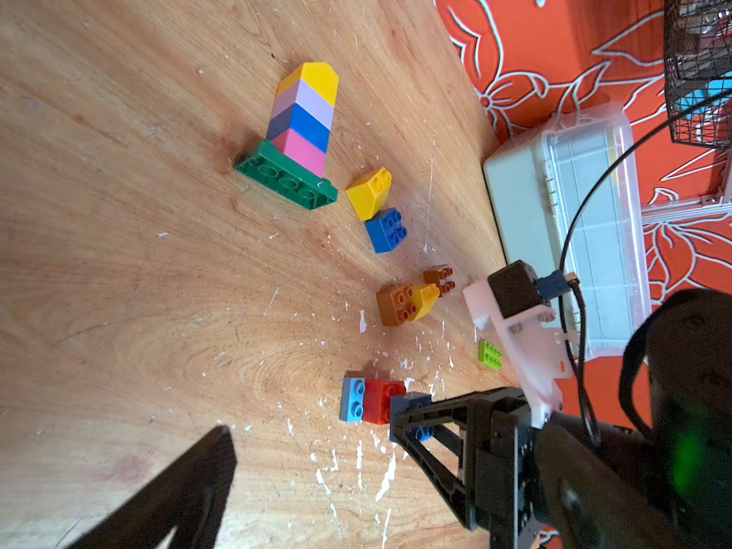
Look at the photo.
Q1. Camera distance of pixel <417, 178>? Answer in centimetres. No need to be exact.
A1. I'd estimate 38cm.

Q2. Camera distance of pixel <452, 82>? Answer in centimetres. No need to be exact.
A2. I'd estimate 49cm.

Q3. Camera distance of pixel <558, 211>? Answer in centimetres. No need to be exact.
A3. I'd estimate 48cm.

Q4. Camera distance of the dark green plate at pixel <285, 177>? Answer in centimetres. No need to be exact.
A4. I'd estimate 21cm.

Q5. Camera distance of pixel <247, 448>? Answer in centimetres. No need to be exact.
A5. I'd estimate 20cm.

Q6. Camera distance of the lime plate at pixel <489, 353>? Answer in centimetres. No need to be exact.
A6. I'd estimate 47cm.

